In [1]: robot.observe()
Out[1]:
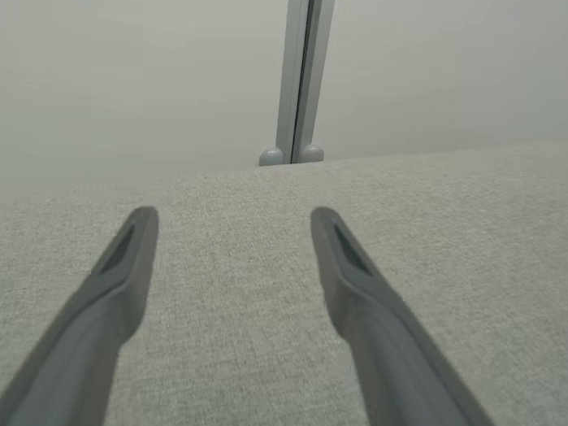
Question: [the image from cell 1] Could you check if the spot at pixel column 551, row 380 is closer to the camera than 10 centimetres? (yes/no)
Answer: no

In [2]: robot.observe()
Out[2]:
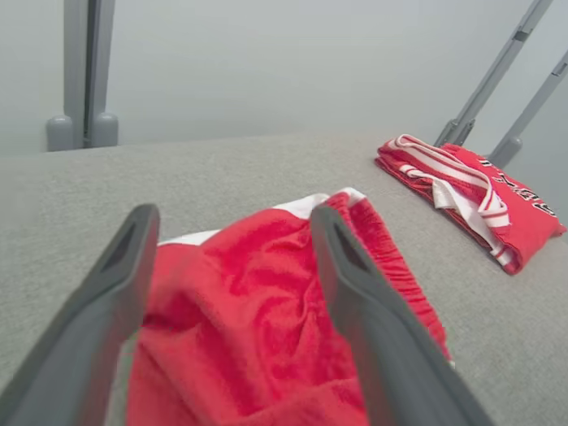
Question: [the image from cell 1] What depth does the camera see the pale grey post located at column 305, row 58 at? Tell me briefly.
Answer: Around 59.2 centimetres.

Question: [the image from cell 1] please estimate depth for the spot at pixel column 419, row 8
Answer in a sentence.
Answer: I'd say 58.4 centimetres.

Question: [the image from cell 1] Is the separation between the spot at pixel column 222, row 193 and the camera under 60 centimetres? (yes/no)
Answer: yes

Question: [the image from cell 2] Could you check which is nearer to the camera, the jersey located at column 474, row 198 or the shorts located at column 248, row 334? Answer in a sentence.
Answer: That would be the shorts.

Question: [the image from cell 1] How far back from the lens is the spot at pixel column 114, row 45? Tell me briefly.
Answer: 48.5 centimetres from the camera.

